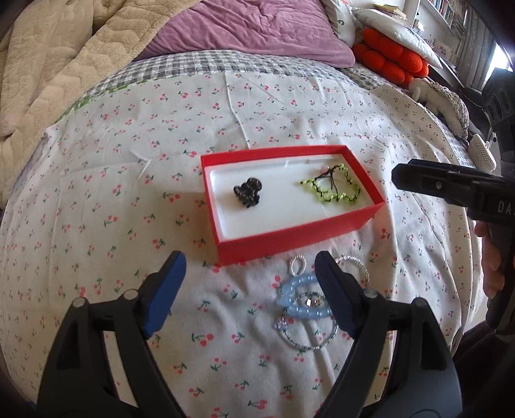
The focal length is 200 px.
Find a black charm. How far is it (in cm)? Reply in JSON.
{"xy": [245, 192], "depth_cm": 17.3}
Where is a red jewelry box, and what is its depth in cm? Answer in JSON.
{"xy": [245, 230], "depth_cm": 16.6}
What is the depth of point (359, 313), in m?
0.061
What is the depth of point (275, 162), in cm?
20.7
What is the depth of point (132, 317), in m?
0.054
